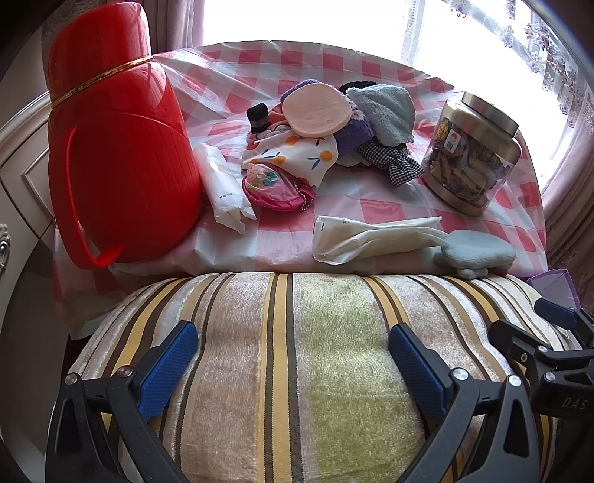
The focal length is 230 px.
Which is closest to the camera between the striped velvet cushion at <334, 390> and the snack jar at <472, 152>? striped velvet cushion
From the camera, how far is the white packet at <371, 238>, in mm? 174
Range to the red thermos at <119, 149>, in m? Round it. 0.10
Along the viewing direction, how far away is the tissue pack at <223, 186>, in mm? 195
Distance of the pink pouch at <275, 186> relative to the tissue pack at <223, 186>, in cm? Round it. 5
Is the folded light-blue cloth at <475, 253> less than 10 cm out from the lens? No.
